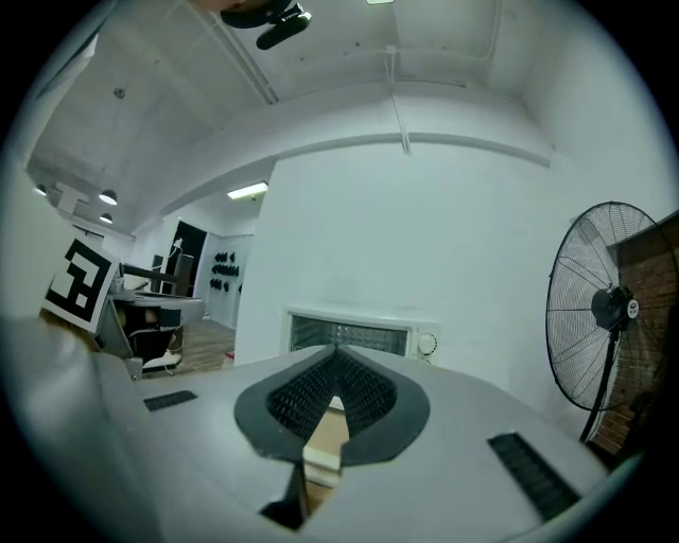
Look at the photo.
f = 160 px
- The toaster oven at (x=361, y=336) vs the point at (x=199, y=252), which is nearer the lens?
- The toaster oven at (x=361, y=336).
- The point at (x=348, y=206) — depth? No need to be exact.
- 863 mm.
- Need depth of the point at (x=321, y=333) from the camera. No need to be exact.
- 620 mm.
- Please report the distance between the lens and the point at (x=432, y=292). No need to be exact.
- 661 mm.
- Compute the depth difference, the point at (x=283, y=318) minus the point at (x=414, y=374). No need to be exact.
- 358 mm.
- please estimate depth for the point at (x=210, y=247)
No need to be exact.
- 3500 mm.
